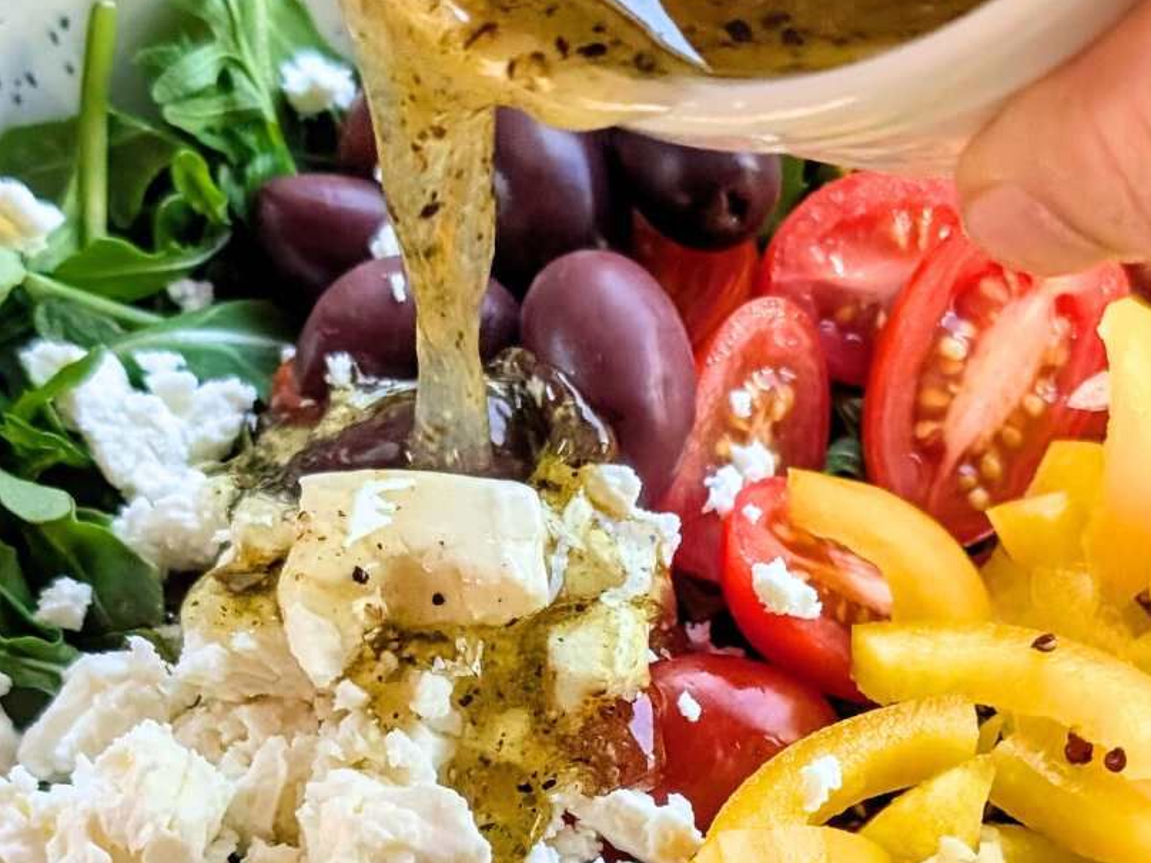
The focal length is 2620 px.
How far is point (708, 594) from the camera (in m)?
0.249
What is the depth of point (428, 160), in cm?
20.9
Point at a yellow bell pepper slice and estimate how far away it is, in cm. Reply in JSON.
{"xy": [1034, 685], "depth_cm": 22.1}
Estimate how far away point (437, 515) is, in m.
0.222
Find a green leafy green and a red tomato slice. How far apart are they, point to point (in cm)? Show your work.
Green leafy green: at (228, 49), depth ≈ 26.2 cm
Red tomato slice: at (981, 380), depth ≈ 24.9 cm
Difference in the image plane ≈ 8.1 cm
Depth difference = 26.2 − 24.9 = 1.3 cm
Straight-line distance = √(difference in the image plane² + depth difference²) = √(8.1² + 1.3²) = 8.2 cm
